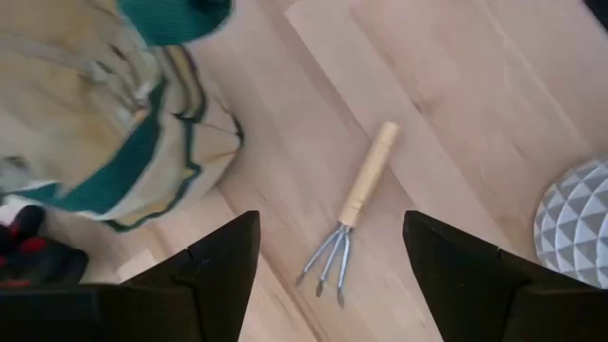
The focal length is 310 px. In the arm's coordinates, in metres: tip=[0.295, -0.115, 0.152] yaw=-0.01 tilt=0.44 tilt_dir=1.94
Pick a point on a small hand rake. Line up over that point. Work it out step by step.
Small hand rake: pixel (351, 212)
Going straight down, the gripper lands at: (350, 206)
Gap right in the image ≈ 0.002 m
Gap up in the image ≈ -0.005 m
Image right, in the arm's axes = (cos(yaw), sin(yaw)) = (cos(-0.01), sin(-0.01)) = (1.000, -0.010)
Image up, in the arm's axes = (-sin(yaw), cos(yaw)) = (0.010, 1.000)
Move = gap right * image right + gap up * image up = 0.002 * (1.000, -0.010) + (-0.005) * (0.010, 1.000) = (0.002, -0.005) m
New position = tip + move = (0.295, -0.115) + (0.002, -0.005) = (0.297, -0.120) m
Length of the move = sqrt(0.002^2 + (-0.005)^2) = 0.005 m
Lined up already (within 0.02 m)? 0.005 < 0.02, so yes
